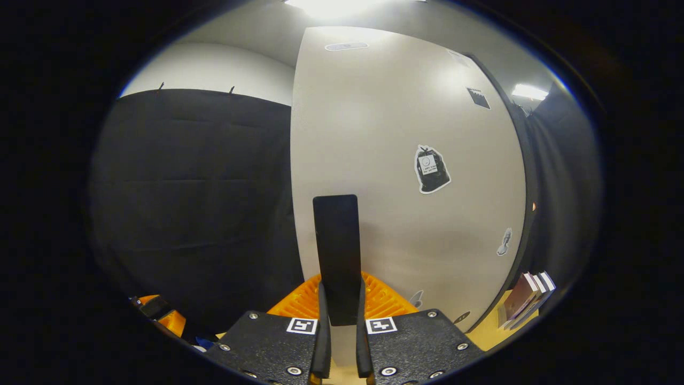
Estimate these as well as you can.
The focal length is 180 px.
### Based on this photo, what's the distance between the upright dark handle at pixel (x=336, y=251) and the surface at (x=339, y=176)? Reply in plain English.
My estimate is 7.3cm.

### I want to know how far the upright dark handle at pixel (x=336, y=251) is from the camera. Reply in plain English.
That's 11.0cm.

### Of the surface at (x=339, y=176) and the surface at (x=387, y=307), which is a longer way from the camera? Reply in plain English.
The surface at (x=339, y=176) sits farther back.

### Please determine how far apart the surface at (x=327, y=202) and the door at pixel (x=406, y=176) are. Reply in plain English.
About 7.0cm, straight-line.

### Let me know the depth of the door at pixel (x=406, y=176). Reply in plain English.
I'd say 13.3cm.

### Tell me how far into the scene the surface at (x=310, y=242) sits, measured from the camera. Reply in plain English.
That's 15.3cm.

